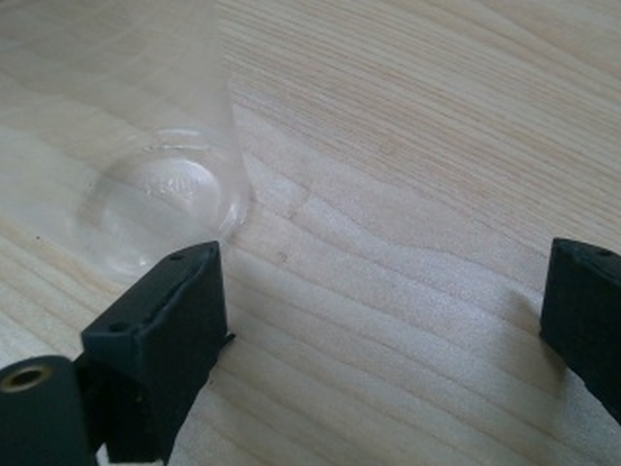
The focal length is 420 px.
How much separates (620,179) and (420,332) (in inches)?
3.12

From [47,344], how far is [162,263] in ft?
0.16

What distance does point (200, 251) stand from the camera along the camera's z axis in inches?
3.33

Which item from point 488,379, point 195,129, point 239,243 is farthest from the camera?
point 195,129

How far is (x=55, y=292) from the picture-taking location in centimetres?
11.3

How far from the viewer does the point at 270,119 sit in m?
0.14

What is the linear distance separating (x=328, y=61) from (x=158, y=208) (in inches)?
3.08

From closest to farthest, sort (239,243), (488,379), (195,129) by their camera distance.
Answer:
(488,379)
(239,243)
(195,129)

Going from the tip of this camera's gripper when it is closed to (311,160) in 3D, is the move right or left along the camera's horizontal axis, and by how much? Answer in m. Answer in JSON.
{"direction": "left", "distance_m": 0.019}

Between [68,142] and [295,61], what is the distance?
78mm

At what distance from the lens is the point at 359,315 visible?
10.4 cm

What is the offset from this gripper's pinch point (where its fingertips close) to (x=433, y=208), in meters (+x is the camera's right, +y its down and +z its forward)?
(0.016, -0.013, 0.006)

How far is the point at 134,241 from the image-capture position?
11.8 cm

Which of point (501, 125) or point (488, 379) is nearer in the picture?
point (488, 379)

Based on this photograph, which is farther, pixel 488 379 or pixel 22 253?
pixel 22 253

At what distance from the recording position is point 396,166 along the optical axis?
126 mm

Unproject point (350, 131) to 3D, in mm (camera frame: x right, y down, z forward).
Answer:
(13, -32, 133)

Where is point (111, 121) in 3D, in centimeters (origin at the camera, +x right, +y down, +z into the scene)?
(-6.3, -3.6, 14.1)

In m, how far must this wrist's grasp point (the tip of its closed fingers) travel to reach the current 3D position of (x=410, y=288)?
0.01

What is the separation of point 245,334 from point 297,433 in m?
0.03

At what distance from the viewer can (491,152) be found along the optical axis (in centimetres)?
12.6

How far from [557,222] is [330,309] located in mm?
68

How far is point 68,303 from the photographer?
0.11 m

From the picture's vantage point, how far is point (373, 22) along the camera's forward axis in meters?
0.16

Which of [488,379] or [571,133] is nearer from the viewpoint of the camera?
[488,379]

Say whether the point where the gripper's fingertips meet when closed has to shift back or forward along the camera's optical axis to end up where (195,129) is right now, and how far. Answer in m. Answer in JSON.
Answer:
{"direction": "forward", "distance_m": 0.027}

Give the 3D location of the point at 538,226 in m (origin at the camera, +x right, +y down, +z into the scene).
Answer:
(0.064, -0.002, 0.112)
